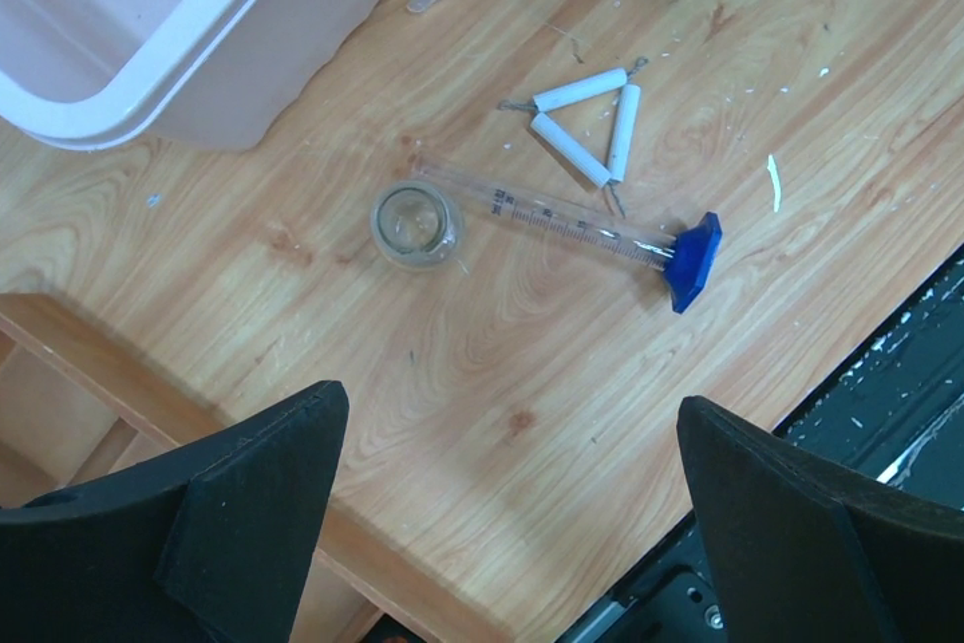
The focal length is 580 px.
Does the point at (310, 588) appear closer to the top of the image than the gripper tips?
No

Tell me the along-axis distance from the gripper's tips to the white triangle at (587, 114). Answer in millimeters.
230 mm

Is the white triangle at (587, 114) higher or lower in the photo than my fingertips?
Higher

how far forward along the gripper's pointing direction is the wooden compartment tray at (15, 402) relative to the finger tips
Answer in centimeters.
9.1 cm

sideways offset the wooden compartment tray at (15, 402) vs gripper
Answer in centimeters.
Left by 28.6 cm

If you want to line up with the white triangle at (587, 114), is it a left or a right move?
Right

